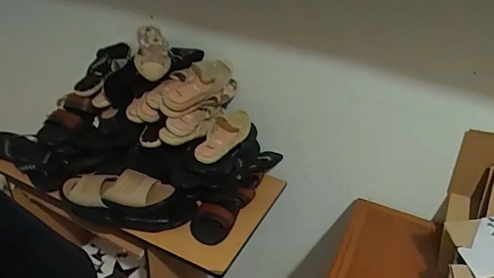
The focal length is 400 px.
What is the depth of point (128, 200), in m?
0.98
